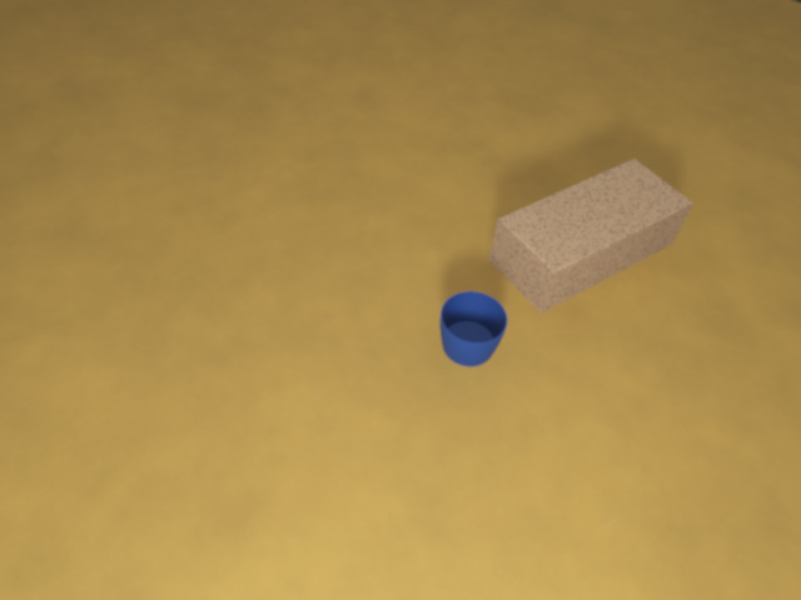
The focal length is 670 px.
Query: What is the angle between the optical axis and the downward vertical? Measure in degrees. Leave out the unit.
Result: 40
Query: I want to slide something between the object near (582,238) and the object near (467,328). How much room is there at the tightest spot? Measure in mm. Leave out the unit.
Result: 41
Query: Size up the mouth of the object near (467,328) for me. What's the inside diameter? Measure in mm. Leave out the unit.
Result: 43
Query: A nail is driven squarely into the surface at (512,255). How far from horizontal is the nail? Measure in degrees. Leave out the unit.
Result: 0
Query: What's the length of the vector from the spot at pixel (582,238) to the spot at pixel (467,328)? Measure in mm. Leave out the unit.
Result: 106
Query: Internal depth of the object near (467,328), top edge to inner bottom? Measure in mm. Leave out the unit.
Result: 28
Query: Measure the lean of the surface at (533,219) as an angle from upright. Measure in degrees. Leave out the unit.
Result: 90
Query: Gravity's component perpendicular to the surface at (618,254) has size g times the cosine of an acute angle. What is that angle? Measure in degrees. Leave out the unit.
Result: 90
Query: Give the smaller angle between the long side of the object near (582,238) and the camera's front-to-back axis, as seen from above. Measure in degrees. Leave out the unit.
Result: 54
